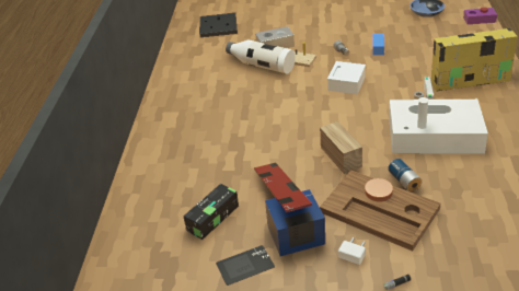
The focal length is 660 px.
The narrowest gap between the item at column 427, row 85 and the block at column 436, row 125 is 4.4 cm.
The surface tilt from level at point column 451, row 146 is 90 degrees.
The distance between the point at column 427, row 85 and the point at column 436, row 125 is 16.7 cm.
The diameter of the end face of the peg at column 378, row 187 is 4.8 cm.
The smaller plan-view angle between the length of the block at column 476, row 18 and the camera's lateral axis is 0 degrees.
